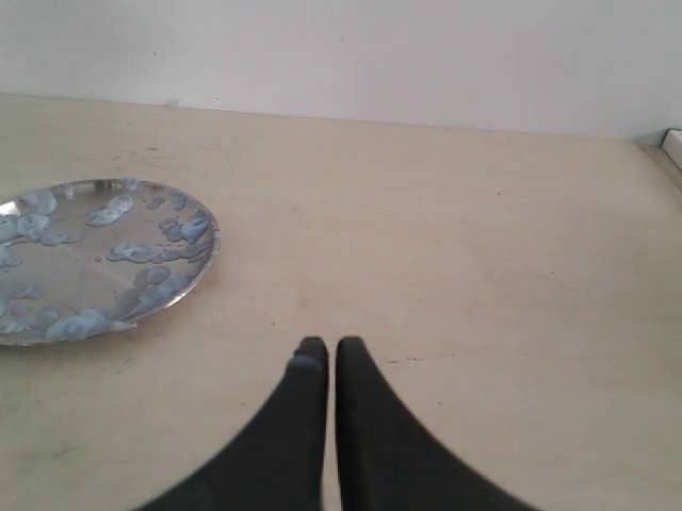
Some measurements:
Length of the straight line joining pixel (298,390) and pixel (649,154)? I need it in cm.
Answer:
70.3 centimeters
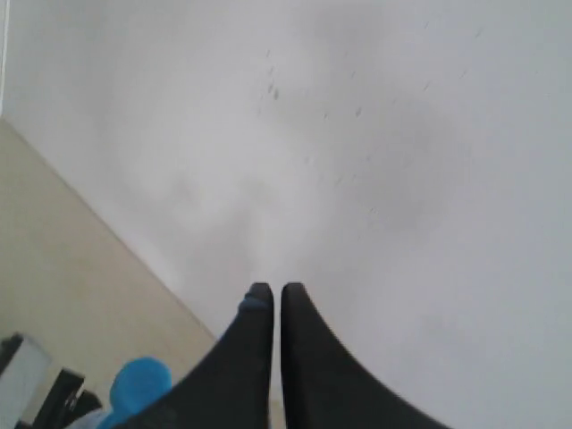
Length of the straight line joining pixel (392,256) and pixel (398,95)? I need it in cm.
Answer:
14.8 centimeters
